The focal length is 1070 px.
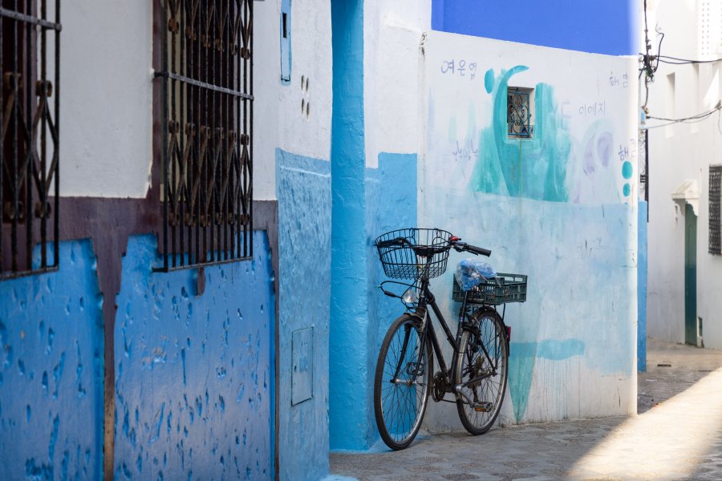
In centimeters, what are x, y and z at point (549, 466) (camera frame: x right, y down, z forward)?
(128, 153, 727)

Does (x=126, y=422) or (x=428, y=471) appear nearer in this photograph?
(x=126, y=422)

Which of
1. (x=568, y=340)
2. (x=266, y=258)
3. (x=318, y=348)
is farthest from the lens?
(x=568, y=340)

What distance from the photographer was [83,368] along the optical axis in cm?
342

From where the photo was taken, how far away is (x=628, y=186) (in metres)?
9.86

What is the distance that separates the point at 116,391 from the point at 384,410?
4456mm

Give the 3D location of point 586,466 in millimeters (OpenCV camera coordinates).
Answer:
(1525, 1536, 7266)

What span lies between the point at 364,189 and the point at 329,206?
2.49ft

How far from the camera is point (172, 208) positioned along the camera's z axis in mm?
4090

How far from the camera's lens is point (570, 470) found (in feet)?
23.4

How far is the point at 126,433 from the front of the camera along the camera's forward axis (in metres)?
3.77

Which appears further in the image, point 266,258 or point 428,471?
point 428,471

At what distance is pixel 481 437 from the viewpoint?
27.9 ft

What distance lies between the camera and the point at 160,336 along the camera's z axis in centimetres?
408

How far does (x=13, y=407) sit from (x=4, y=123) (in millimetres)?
783

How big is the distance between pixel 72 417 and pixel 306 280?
298 cm

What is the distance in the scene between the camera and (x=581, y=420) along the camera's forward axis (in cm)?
952

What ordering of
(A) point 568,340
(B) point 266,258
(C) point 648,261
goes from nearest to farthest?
(B) point 266,258 → (A) point 568,340 → (C) point 648,261

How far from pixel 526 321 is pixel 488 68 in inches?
86.6

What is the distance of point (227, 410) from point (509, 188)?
15.9 feet

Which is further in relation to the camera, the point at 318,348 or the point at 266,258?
the point at 318,348

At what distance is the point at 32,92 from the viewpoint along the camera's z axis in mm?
3061

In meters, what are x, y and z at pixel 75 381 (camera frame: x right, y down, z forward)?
(-0.90, 0.44, 3.37)
